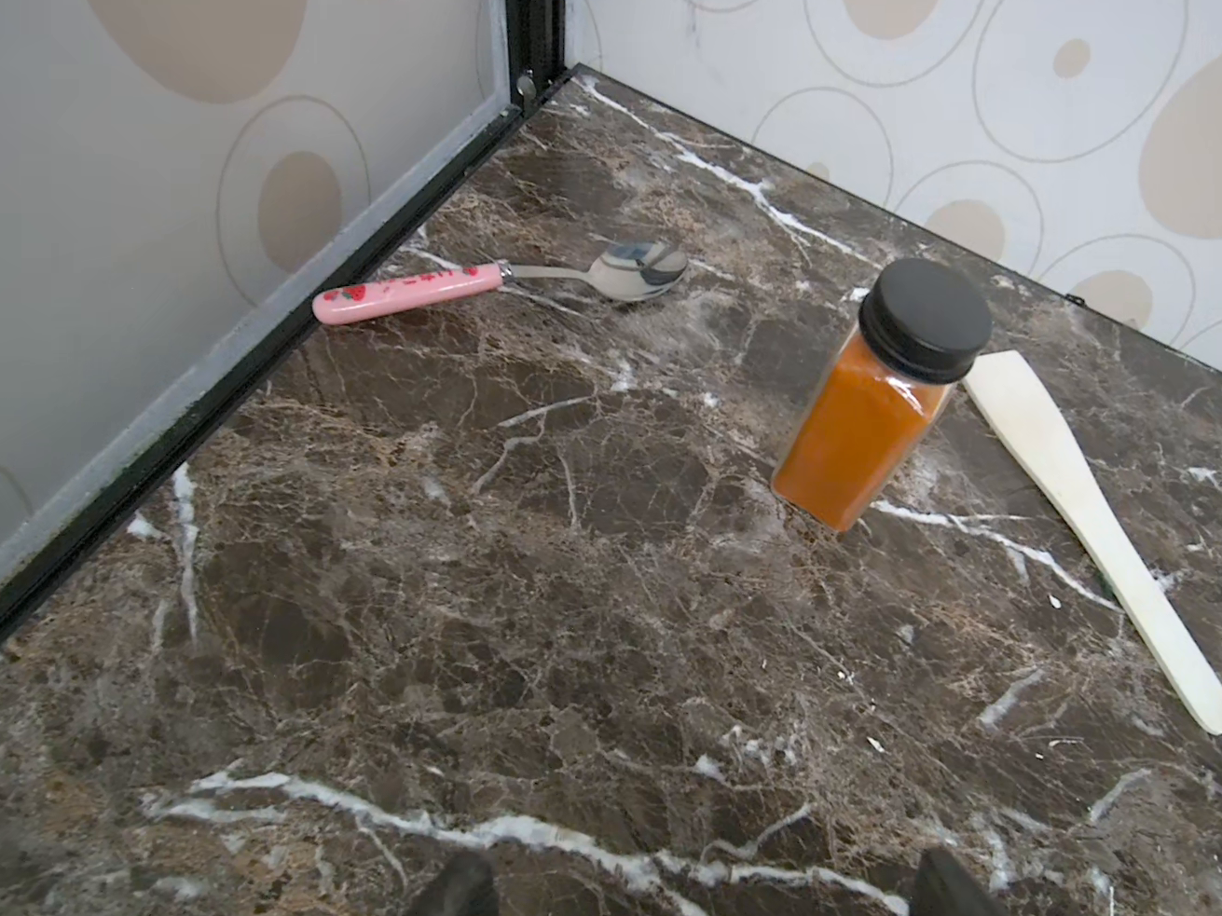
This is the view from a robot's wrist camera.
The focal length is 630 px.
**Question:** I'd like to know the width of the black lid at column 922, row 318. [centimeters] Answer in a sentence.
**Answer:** From the image, the width of the black lid at column 922, row 318 is estimated at 4.0 cm.

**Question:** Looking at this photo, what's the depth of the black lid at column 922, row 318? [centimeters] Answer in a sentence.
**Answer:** From the viewpoint of this photo, the black lid at column 922, row 318 is 20.6 cm away.

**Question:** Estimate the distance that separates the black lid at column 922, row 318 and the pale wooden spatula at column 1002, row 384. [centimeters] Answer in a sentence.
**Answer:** Between the black lid at column 922, row 318 and the pale wooden spatula at column 1002, row 384, the distance is 18.1 cm.

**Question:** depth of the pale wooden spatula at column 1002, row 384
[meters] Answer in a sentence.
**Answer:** Looking through the camera, the pale wooden spatula at column 1002, row 384 is about 0.357 m away.

